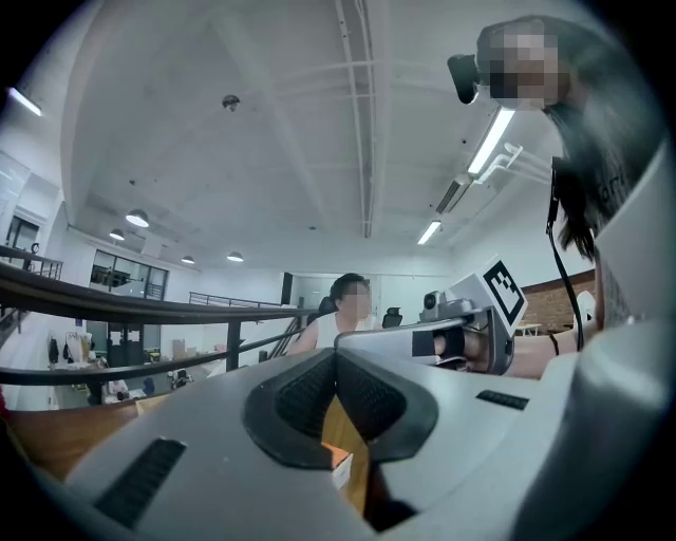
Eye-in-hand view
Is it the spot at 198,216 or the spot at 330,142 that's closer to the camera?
the spot at 330,142
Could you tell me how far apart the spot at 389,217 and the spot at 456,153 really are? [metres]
about 2.22 meters
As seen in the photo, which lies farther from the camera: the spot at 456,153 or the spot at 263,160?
the spot at 263,160
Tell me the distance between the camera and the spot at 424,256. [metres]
about 4.85 meters
